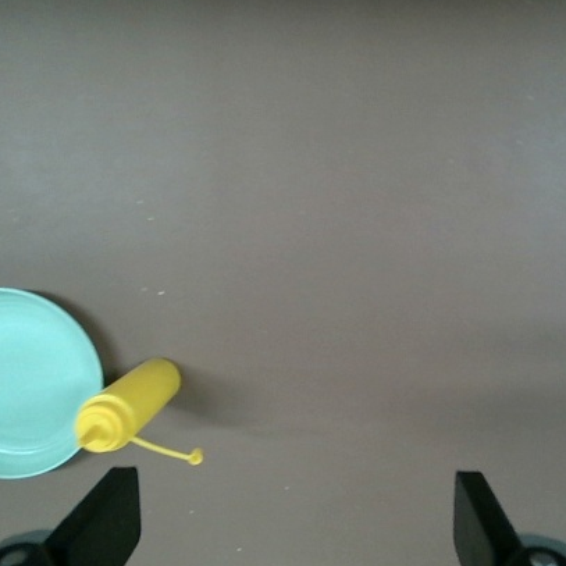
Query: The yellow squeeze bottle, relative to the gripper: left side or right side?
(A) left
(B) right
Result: A
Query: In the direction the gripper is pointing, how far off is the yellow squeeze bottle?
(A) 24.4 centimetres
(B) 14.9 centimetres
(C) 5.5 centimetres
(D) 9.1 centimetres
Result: A
